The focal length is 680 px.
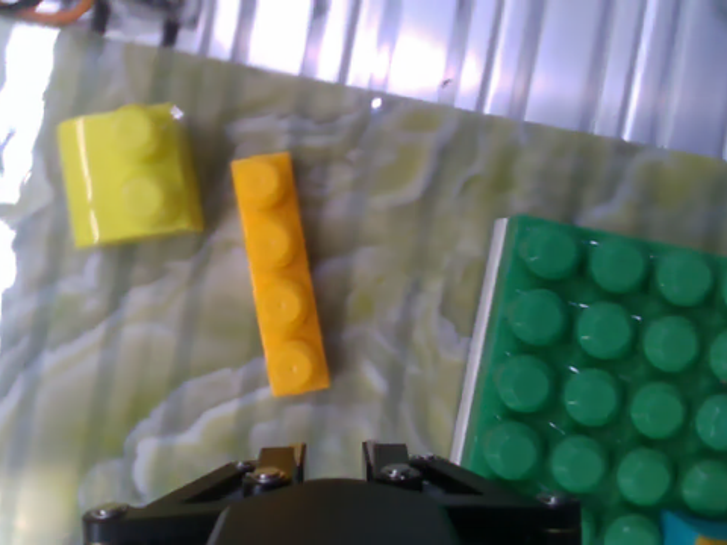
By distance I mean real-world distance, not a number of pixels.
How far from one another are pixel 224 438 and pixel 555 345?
0.18 m

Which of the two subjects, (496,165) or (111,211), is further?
(496,165)

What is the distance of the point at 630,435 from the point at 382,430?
12.8 centimetres

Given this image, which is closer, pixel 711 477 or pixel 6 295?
pixel 711 477

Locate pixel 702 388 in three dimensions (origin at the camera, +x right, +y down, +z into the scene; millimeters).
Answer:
(160, 55, 330)

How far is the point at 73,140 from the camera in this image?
0.34 m

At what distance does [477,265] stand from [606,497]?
0.13 meters

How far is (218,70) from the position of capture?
0.38m

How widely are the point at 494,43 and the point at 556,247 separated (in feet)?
0.45

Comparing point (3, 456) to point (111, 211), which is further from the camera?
point (3, 456)

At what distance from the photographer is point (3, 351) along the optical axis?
1.232ft

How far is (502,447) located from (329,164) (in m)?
0.17

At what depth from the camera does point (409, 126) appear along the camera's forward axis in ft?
1.26

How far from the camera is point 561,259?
0.32 meters

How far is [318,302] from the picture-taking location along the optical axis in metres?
0.38

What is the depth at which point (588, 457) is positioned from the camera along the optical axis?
32.3 centimetres

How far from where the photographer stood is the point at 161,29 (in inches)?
14.95

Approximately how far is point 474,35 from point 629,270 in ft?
0.52

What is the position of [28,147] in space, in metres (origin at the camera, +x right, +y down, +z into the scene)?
(-0.186, -0.069, 0.376)

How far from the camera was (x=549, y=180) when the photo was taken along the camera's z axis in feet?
1.27

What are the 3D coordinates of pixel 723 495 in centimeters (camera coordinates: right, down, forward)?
(16.6, 10.3, 32.4)
